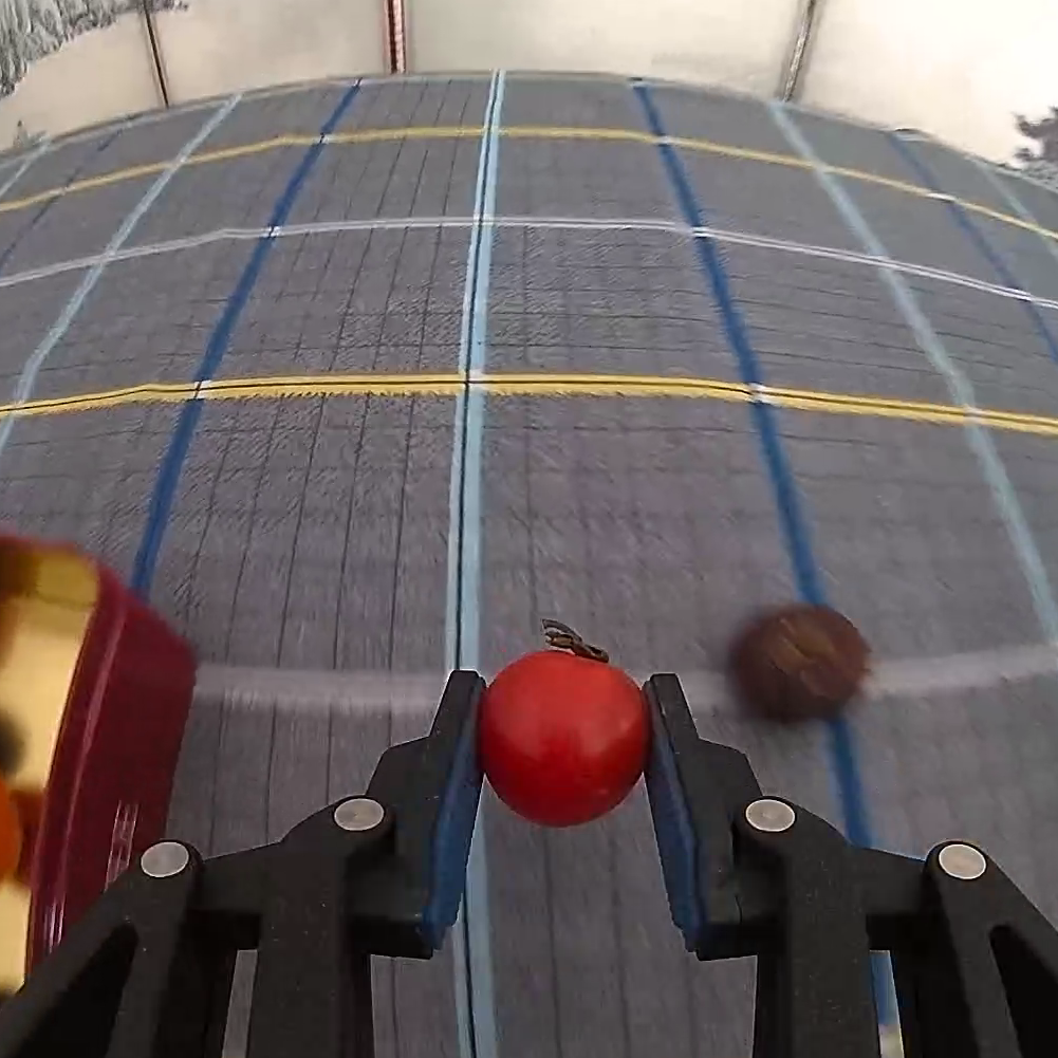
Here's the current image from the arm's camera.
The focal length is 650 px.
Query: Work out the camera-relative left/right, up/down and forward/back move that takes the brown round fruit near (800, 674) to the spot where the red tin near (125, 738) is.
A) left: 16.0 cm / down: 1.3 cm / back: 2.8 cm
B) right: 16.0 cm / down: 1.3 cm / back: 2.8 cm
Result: A
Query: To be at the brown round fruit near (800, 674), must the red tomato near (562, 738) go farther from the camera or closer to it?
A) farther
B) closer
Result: A
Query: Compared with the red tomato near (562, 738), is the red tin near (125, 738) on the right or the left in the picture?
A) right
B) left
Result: B
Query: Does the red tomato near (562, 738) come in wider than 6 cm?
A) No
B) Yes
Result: A
